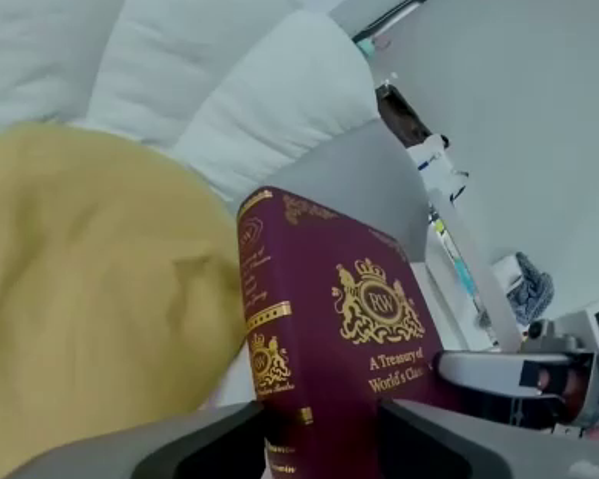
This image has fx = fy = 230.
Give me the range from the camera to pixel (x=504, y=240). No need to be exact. 0.80 m
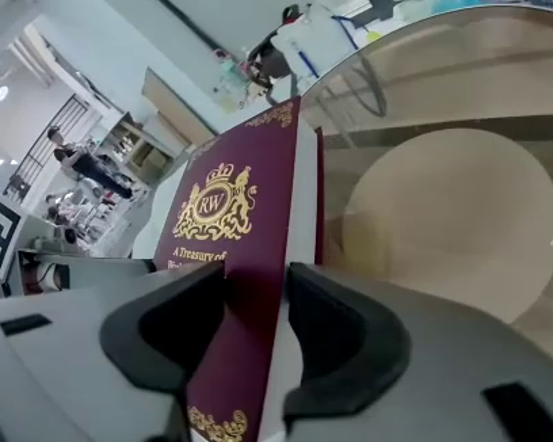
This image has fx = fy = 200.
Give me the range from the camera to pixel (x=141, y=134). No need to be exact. 1.77 m
